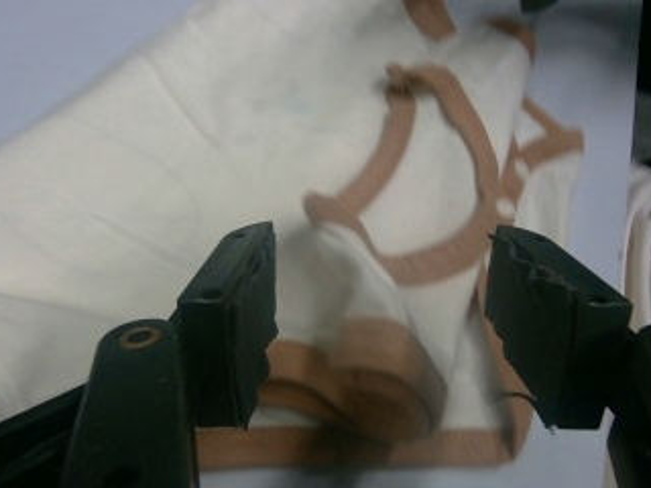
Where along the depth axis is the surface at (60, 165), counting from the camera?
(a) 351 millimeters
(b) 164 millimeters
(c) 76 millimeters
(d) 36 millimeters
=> b
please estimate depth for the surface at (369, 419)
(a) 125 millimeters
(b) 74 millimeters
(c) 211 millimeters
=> a
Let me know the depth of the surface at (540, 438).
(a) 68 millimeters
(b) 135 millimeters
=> b
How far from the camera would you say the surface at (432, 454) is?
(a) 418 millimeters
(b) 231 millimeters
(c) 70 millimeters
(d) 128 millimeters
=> d
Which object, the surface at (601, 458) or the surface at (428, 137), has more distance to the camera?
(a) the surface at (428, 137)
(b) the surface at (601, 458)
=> a
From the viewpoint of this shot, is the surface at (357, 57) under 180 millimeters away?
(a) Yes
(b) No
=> b
